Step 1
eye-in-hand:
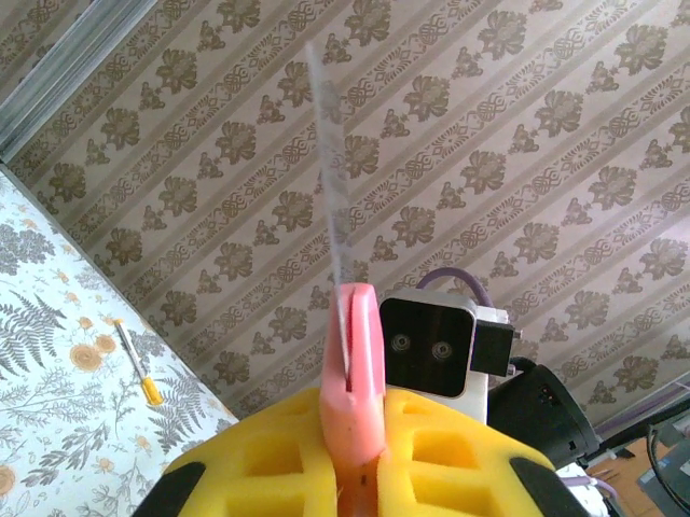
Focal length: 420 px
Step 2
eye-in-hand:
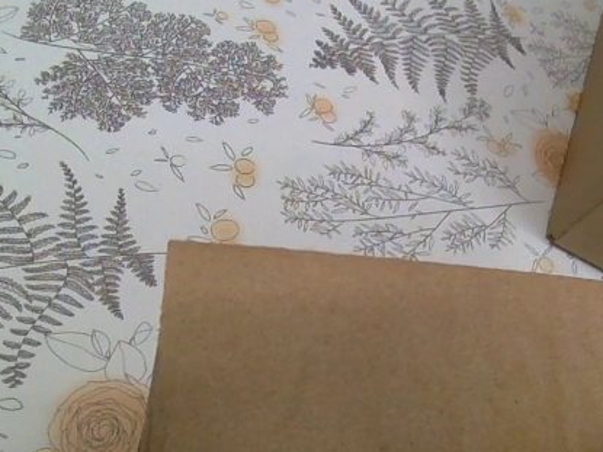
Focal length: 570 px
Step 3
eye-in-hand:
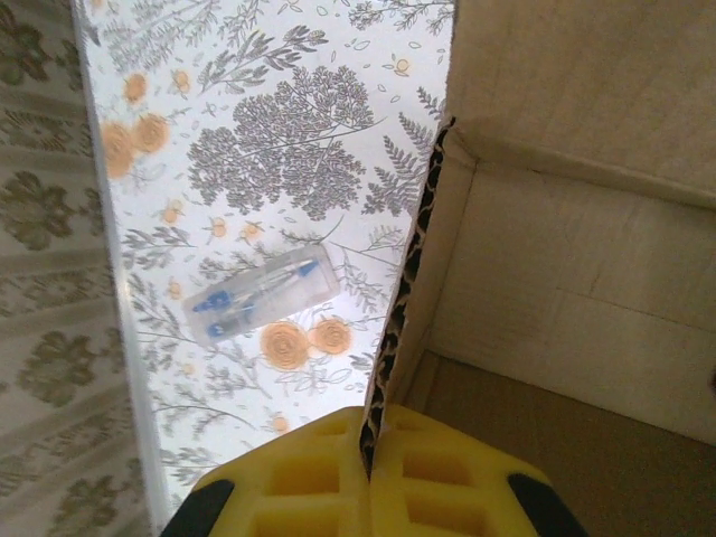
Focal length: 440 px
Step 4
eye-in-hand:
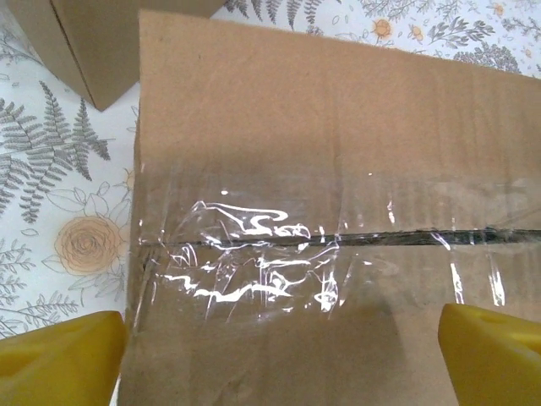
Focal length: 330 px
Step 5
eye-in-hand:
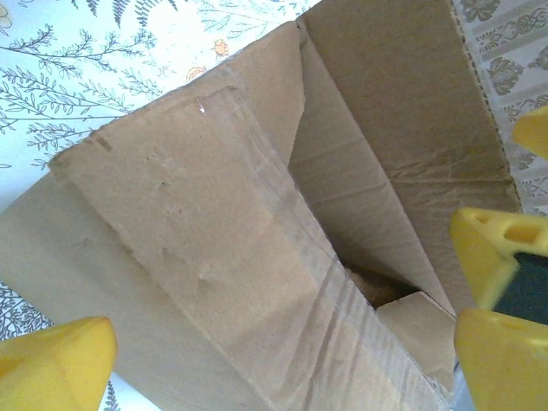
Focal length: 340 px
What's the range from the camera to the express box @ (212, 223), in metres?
0.10 metres.

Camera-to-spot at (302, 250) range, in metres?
0.13 metres.

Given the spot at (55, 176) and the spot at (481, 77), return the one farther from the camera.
The spot at (481, 77).

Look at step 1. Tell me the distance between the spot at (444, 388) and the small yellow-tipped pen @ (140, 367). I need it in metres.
0.54 metres.

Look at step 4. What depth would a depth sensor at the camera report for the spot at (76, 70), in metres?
0.19 metres.

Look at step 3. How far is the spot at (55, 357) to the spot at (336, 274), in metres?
0.28 metres.

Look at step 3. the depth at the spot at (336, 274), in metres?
0.32 metres.

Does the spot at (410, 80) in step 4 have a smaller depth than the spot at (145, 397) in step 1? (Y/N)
Y.

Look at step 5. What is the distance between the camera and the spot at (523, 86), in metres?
0.12 metres.

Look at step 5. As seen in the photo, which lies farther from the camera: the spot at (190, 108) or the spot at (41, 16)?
The spot at (41, 16).

